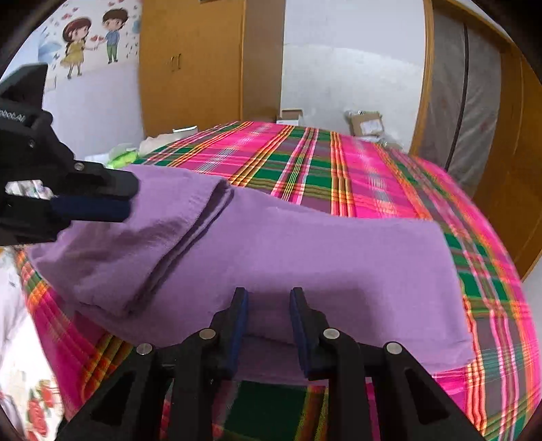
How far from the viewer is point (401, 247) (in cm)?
13.7

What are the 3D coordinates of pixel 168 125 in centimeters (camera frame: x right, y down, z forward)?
(-63.7, -61.3, 111.3)

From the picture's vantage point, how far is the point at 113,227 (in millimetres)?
142

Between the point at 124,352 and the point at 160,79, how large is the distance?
4.589ft

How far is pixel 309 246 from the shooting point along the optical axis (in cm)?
14.8

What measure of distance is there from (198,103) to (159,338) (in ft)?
3.84

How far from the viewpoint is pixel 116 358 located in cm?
8.7

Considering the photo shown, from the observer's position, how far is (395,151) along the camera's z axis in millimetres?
524

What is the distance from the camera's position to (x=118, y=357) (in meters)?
0.09

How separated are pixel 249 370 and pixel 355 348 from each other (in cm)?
6.1

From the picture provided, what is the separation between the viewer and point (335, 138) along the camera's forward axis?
0.54m

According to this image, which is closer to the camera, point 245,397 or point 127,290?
point 245,397

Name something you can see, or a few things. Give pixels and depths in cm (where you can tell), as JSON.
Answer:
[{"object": "wooden wardrobe", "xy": [191, 63]}, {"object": "plaid bedspread", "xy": [339, 163], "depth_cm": 36.5}, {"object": "purple garment", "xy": [305, 258], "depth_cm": 13.9}]

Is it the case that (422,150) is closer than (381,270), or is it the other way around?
(381,270)

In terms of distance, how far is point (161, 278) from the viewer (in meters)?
0.13

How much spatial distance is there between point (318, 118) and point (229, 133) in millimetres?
1035

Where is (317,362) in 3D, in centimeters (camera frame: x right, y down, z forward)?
(1.6, 4.9, 5.9)

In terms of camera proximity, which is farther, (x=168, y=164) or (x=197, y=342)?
(x=168, y=164)
